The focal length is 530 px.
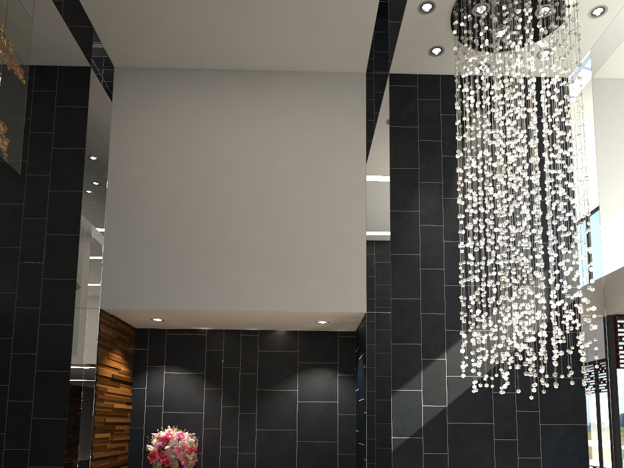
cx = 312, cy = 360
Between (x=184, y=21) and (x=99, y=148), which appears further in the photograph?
(x=99, y=148)

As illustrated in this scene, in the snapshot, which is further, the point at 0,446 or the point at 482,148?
the point at 482,148

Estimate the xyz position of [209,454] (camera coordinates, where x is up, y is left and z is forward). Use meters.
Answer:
(-1.33, 1.45, 7.40)

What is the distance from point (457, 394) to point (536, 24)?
168 inches

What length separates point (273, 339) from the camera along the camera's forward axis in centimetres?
761

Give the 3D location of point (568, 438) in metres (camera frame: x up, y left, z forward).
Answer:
(-0.93, -3.05, 6.23)

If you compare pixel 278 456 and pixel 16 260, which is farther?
pixel 278 456

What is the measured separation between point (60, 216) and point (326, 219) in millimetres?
3266

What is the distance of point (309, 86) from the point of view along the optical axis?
671 cm

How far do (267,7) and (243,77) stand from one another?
1102 mm

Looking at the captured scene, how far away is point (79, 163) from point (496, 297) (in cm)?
541

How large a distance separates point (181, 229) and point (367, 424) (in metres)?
3.28

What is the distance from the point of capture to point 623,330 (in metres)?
6.40

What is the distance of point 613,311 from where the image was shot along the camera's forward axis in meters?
6.27

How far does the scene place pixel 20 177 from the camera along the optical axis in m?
6.49

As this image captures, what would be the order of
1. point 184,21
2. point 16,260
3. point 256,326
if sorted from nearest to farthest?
point 184,21 → point 16,260 → point 256,326

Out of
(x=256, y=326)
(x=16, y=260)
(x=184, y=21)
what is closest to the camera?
(x=184, y=21)

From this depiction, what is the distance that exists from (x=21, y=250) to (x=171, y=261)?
1817mm

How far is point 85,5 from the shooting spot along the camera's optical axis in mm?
5716

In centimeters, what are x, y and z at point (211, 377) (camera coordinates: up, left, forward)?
(-25, 144, 753)

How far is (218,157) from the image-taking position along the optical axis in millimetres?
6572

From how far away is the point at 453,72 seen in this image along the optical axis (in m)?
6.73

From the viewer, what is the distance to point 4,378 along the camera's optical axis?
6.19m
